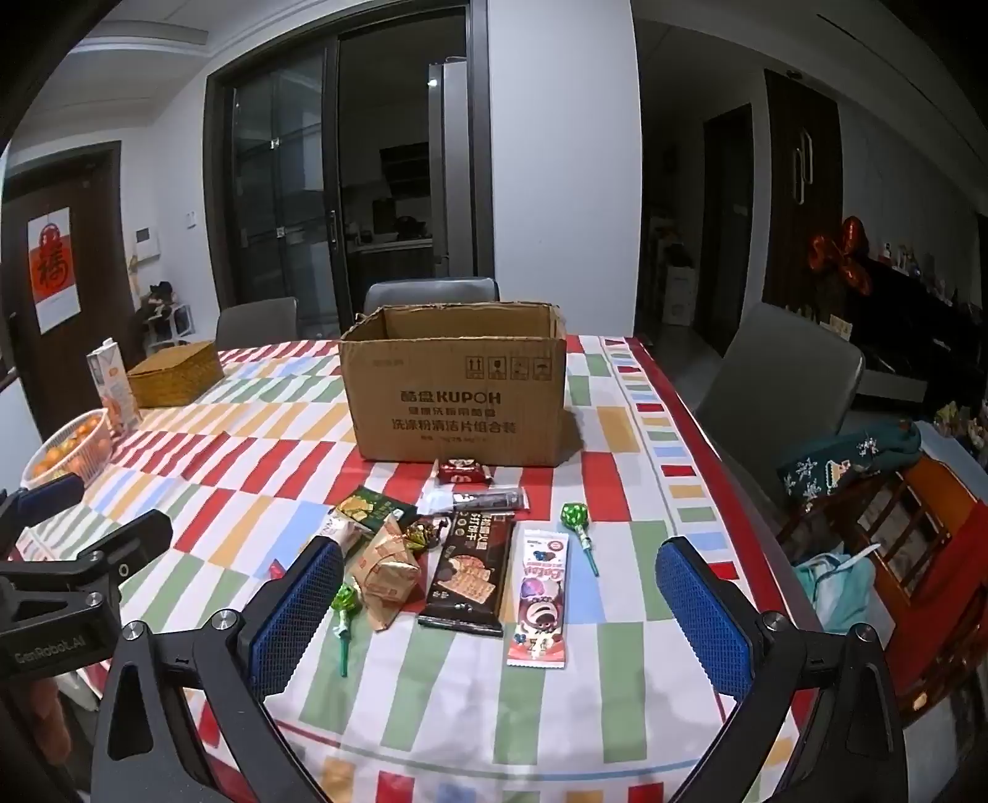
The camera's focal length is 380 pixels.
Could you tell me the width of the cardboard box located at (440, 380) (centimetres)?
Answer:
My estimate is 22.5 cm.
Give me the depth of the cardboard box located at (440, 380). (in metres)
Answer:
0.367 m or so.
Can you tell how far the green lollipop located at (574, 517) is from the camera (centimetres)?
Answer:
32.8 cm, roughly.
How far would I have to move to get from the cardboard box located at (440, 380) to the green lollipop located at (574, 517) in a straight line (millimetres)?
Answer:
They're about 181 mm apart.
